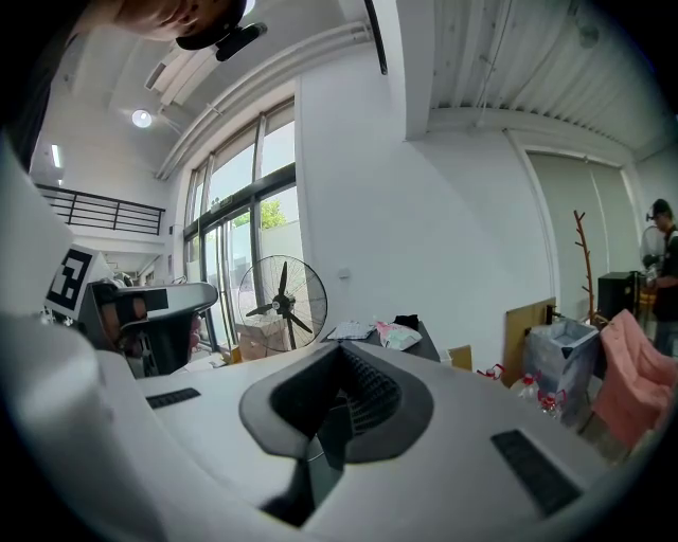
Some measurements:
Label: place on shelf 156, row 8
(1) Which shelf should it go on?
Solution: It should go on shelf 156.
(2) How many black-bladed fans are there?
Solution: There is one black-bladed fan.
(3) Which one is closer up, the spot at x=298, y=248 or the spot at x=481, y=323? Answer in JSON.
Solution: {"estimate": "spot at x=481, y=323"}
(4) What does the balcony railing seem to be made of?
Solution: Black metal bars.
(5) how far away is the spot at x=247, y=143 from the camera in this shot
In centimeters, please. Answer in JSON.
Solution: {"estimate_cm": 283}
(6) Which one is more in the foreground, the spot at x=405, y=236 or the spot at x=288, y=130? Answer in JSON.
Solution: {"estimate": "spot at x=405, y=236"}
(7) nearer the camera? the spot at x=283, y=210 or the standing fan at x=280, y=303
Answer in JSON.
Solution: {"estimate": "standing fan at x=280, y=303"}
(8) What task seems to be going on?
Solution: No clear task is visible; the gripper isn't clearly holding anything.
